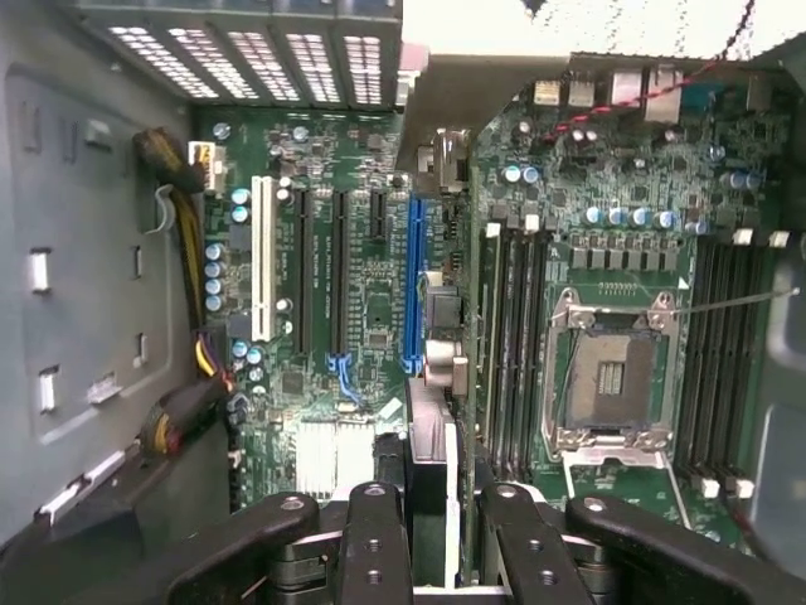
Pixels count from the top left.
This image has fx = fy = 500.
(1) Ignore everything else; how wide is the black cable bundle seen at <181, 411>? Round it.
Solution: 0.02 m
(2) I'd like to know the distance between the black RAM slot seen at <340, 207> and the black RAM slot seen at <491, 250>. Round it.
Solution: 0.08 m
